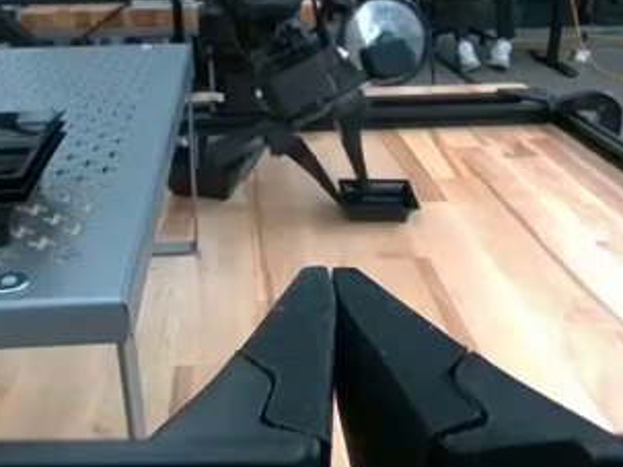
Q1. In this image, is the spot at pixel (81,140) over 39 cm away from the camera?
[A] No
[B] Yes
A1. A

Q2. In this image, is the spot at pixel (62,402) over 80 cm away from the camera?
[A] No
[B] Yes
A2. A

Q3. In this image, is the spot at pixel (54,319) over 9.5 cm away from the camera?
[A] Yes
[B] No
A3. A

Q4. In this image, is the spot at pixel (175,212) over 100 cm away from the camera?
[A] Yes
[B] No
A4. B

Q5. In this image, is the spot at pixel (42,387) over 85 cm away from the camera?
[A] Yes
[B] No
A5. B

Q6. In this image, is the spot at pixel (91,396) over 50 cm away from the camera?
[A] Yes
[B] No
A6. B

